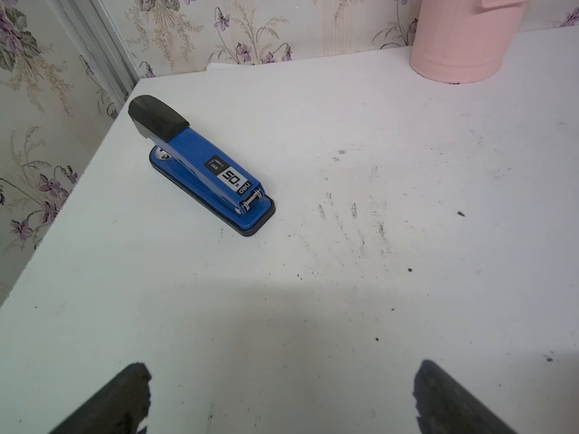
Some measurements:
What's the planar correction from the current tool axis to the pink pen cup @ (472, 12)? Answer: 16.4 cm right; 13.1 cm up.
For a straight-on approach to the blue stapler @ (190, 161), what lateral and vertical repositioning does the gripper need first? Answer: 7.0 cm left; 3.1 cm up.
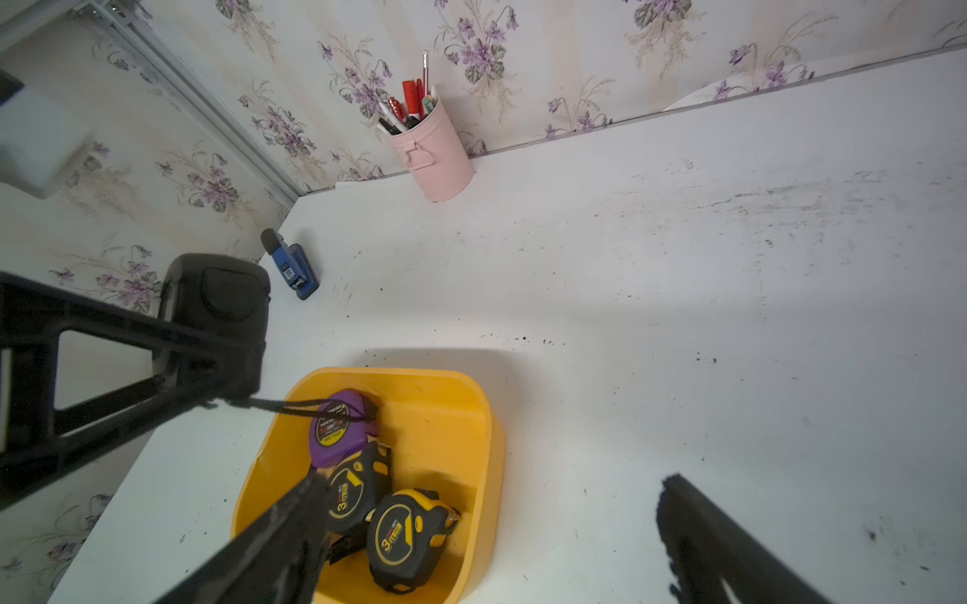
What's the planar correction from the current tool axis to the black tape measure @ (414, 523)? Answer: 5.8 cm left; 17.8 cm down.
